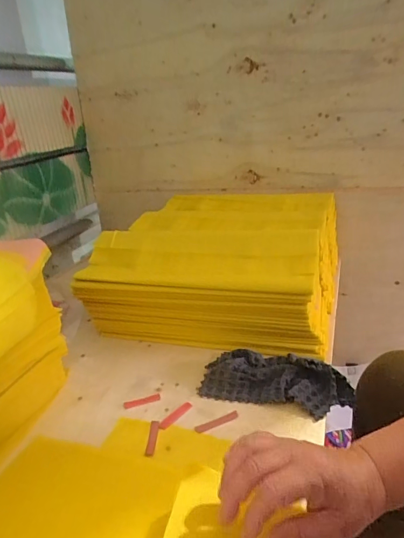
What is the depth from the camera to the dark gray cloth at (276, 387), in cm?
50.4
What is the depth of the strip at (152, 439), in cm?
45.1
